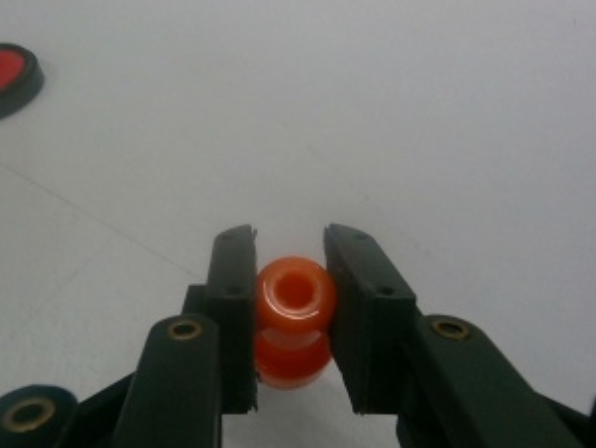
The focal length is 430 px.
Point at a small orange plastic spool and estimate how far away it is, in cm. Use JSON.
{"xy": [296, 288], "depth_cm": 9.4}
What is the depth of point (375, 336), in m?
0.075
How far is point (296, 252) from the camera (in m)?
0.171
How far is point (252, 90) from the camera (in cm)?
23.9
